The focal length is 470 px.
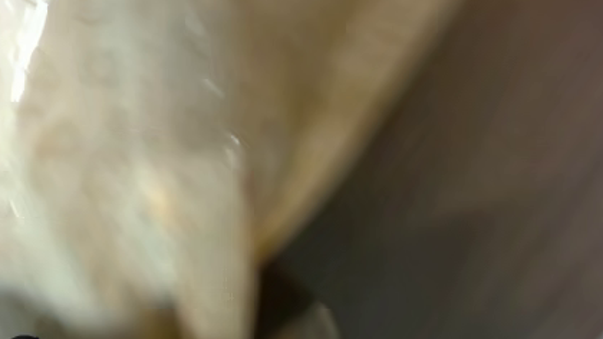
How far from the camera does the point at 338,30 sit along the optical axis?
0.436ft

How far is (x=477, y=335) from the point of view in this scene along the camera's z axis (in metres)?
0.229

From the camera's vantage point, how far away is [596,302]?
270 millimetres

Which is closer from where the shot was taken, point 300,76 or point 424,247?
point 300,76

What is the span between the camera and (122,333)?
133 mm

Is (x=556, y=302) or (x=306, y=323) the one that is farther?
(x=556, y=302)

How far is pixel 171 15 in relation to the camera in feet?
0.363

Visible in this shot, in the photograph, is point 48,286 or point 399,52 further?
point 399,52

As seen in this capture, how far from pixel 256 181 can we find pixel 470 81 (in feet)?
0.263

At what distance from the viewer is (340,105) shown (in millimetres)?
142

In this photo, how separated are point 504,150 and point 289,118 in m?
0.094

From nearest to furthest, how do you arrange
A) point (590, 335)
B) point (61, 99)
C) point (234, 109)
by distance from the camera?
1. point (61, 99)
2. point (234, 109)
3. point (590, 335)

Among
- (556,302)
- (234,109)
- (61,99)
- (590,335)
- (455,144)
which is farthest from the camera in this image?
(590,335)

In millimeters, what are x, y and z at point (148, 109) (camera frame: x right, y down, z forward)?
(-39, -15, 117)

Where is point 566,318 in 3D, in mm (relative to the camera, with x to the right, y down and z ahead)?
(144, 82, 263)

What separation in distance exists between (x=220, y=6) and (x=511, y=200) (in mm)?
144

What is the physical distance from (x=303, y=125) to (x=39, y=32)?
7.3 cm

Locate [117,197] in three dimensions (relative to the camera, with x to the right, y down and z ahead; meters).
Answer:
(-0.049, 0.007, 0.120)

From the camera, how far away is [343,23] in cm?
13.3

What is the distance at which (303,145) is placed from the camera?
142mm

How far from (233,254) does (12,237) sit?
0.061 meters

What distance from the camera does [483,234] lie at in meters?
0.199

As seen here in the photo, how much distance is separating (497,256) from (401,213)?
6.6cm
